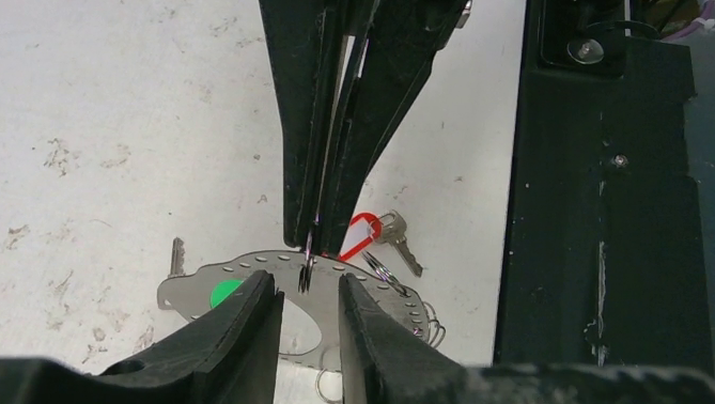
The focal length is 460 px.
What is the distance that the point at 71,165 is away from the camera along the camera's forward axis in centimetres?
34.9

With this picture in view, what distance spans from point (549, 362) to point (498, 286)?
0.057 m

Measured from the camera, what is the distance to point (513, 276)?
328 millimetres

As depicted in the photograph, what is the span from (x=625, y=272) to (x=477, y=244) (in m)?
0.102

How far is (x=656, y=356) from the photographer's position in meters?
0.307

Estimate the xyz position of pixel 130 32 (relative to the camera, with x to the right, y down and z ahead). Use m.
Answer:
(-0.206, -0.154, 0.412)

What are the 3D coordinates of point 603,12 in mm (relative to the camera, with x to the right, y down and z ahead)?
(216, -167, 433)

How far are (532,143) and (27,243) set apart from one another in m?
0.391

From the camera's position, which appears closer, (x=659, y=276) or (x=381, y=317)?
(x=381, y=317)

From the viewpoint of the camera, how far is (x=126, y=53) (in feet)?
1.316

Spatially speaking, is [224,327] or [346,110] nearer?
[224,327]

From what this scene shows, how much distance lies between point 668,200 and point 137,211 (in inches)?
15.57

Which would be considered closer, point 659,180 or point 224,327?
point 224,327

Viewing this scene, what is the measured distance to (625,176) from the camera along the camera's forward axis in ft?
1.202

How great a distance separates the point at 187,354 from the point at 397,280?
0.250 m

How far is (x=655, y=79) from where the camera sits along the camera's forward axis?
1.345ft

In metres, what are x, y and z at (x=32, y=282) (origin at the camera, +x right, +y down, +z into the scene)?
(-0.230, 0.057, 0.305)

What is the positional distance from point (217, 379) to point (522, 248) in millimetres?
300

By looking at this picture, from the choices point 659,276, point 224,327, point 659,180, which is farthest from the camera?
point 659,180

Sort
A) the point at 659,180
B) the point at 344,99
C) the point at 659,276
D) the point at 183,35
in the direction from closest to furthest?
the point at 344,99 < the point at 659,276 < the point at 659,180 < the point at 183,35

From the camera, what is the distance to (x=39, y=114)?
0.368m

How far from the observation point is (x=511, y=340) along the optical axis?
12.14 inches

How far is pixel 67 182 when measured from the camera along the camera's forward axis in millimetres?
342
